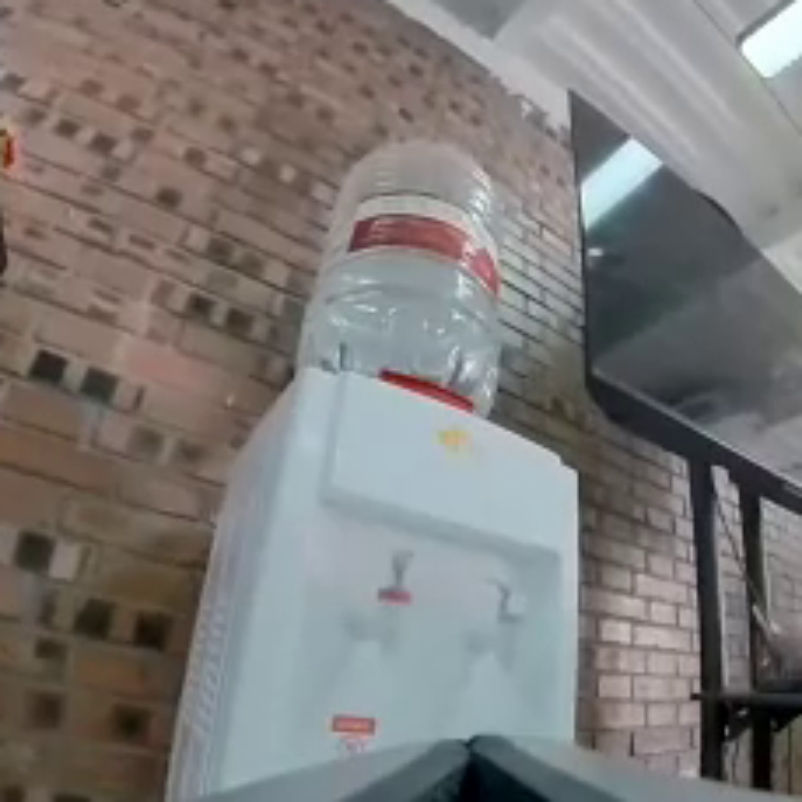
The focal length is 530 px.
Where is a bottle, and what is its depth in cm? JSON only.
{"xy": [408, 292], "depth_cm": 57.9}
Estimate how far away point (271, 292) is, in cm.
87.2
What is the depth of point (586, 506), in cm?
122.8
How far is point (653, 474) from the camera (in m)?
1.463
